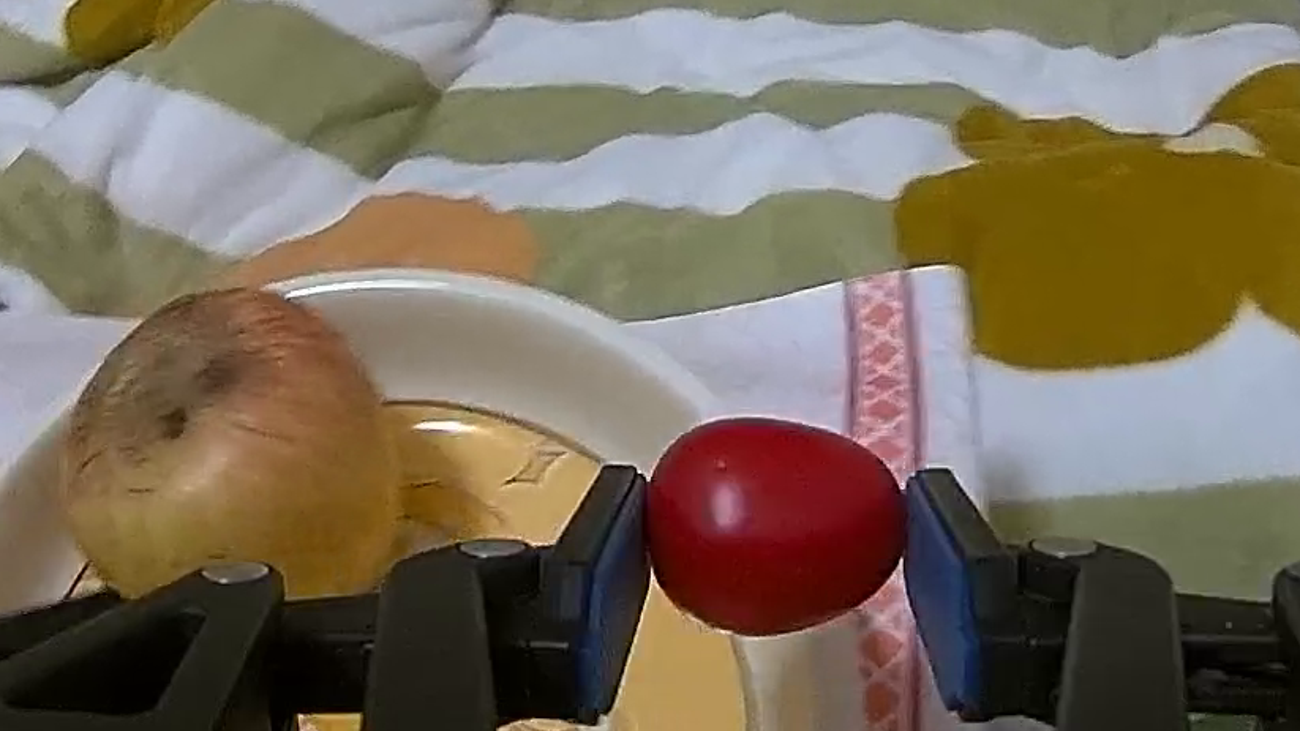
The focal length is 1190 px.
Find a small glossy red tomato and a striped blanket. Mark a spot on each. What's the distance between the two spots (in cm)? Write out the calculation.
Small glossy red tomato: at (777, 526), depth ~ 13.4 cm
Striped blanket: at (596, 37), depth ~ 66.8 cm
Offset in the image plane ~ 17.4 cm
Depth offset = 66.8 - 13.4 = 53.4 cm
Distance = sqrt(offset in the image plane**2 + depth offset**2) = sqrt(17.4**2 + 53.4**2) = 56.2 cm
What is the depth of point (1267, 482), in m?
0.369
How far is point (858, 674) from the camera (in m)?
0.204
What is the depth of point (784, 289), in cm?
46.0
